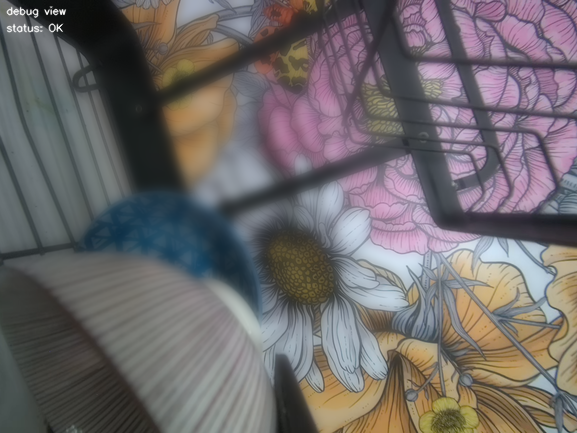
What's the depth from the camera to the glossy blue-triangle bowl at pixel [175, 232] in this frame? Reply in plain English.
Depth: 163 mm.

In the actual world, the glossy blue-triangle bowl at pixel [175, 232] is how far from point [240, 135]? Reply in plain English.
Best guess: 199 mm.

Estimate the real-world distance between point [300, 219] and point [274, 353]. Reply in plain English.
Just about 178 mm.

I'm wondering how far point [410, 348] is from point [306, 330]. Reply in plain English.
It comes to 129 mm.

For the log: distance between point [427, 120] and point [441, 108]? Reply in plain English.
Just about 177 mm.

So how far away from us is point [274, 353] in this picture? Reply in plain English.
About 330 mm from the camera.

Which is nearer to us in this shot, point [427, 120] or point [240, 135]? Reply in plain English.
Point [427, 120] is nearer the lens.

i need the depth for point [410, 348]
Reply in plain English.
Around 316 mm.

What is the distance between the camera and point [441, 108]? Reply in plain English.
Approximately 312 mm.

